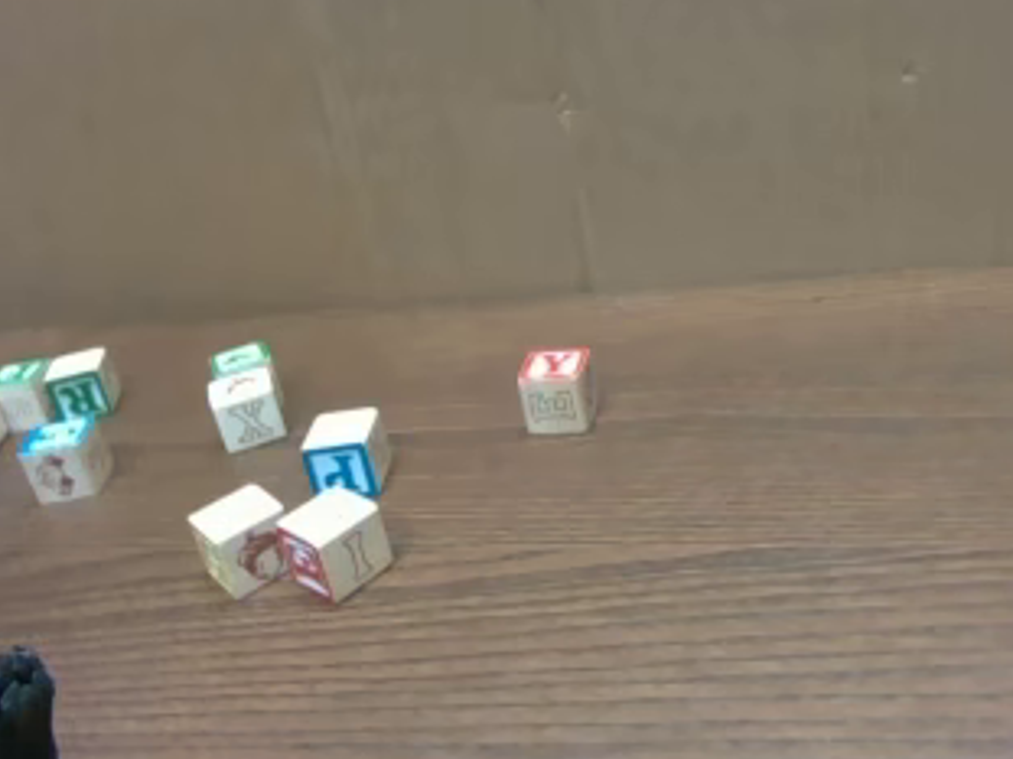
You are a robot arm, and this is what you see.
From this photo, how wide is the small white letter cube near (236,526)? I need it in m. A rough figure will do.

0.03 m.

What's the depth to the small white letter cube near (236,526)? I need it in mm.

425 mm.

